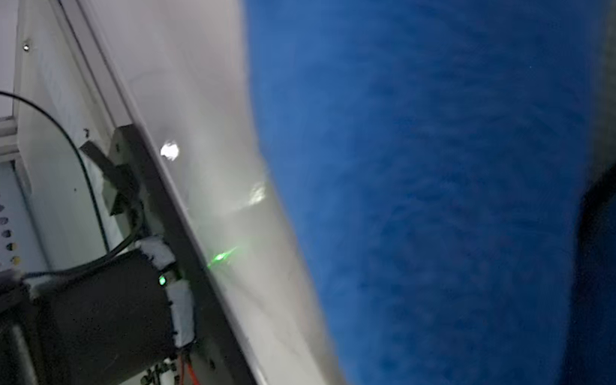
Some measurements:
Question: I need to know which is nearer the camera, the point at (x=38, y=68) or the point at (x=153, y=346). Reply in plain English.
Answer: The point at (x=153, y=346) is closer.

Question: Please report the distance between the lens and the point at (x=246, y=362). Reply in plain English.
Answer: Approximately 0.307 metres.

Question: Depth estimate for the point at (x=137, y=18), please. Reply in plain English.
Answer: Its depth is about 0.311 metres.

